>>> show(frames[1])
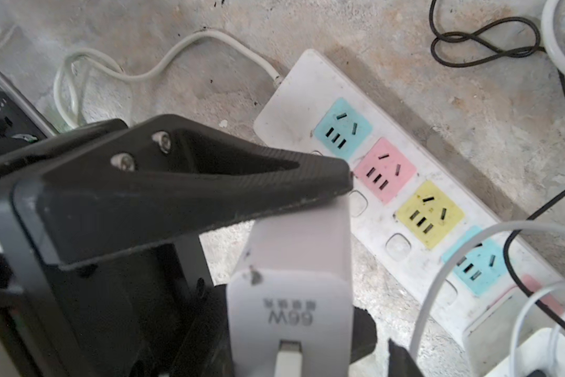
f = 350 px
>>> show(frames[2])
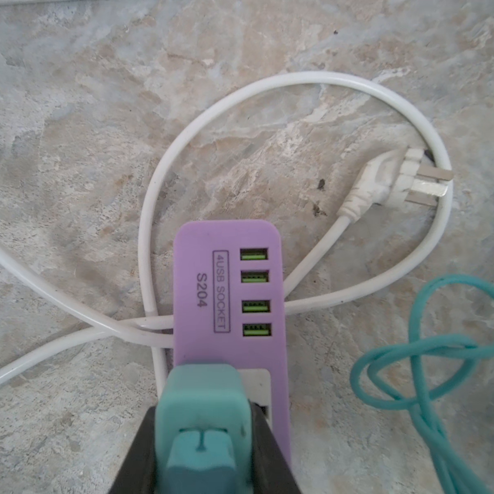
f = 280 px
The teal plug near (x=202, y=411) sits one inch from the gripper's fingertips.
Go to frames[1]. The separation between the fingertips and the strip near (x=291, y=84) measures eight inches.
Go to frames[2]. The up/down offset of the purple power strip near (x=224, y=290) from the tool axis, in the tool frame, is one inch up.
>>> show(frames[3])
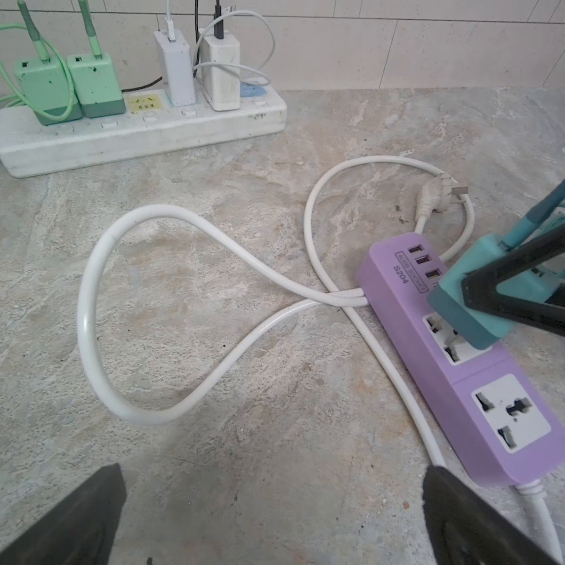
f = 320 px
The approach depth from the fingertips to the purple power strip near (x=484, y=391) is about three inches.
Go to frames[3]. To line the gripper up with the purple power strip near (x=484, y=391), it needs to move five inches right.
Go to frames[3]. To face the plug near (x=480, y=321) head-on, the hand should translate five inches right and zero inches up.
